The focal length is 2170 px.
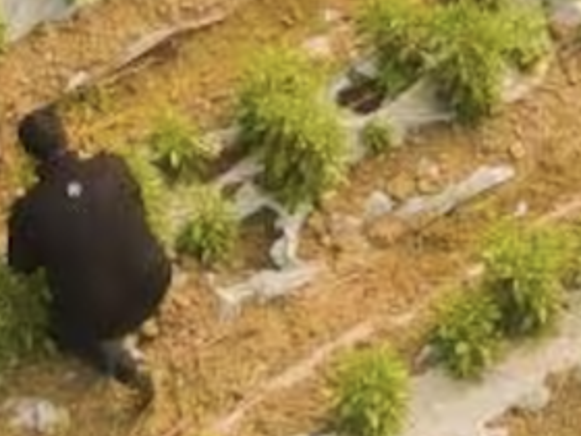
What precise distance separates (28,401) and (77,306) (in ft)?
3.63

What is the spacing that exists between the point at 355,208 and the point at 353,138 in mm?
492

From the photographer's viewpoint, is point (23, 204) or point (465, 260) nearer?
point (23, 204)

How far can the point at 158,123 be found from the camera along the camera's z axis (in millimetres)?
13422

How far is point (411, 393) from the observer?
12751mm

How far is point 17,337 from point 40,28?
2.44m

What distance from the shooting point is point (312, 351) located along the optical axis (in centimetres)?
1286

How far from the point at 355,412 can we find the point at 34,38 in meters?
3.36

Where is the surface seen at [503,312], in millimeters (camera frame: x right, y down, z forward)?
(1223, 552, 12953)

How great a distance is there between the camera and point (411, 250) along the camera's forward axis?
43.9 feet

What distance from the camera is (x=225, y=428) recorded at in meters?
12.5

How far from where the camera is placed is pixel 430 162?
1371 centimetres

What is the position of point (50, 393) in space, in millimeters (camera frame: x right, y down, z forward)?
(-1373, 1010, 12461)

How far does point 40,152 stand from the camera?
11017mm

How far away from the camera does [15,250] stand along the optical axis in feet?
38.0

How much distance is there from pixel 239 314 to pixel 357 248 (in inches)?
35.8

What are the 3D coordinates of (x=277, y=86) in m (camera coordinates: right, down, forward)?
(-0.09, -0.81, 13.49)

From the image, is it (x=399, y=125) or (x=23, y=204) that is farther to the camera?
(x=399, y=125)

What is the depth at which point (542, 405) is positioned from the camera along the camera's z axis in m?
12.8

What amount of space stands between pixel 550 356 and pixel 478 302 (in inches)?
21.2
